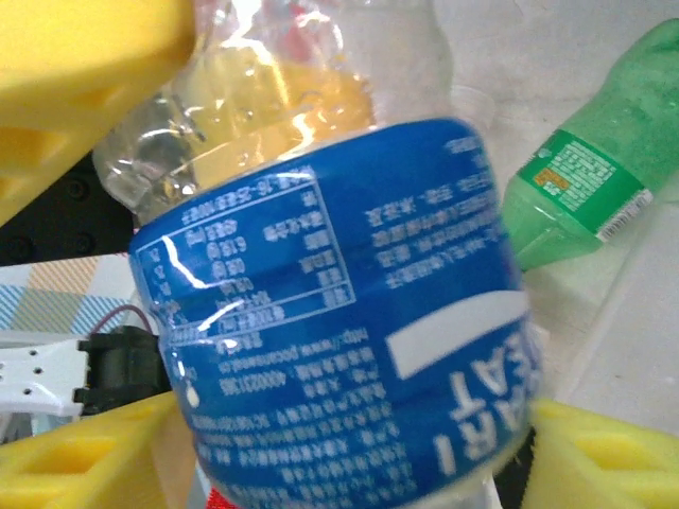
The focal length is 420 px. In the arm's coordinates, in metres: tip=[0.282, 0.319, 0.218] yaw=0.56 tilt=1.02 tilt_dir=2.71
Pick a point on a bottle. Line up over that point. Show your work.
Bottle: at (602, 169)
Where the gripper would land: (580, 404)
Error right in the image ≈ 0.044 m
Error up in the image ≈ 0.107 m
Image right, in the arm's axes = (cos(yaw), sin(yaw)) = (cos(0.56), sin(0.56)) = (0.847, 0.531)
Image up, in the arm's axes = (-sin(yaw), cos(yaw)) = (-0.531, 0.847)
Move = error right · image right + error up · image up = 0.044 · (0.847, 0.531) + 0.107 · (-0.531, 0.847) = (-0.020, 0.114) m
Target = tip + move = (0.282, 0.319) + (-0.020, 0.114) = (0.262, 0.433) m
Distance to move = √((-0.020)² + 0.114²) = 0.116 m
Lined up to begin with (within 0.02 m)? 0.116 ≥ 0.02, so no
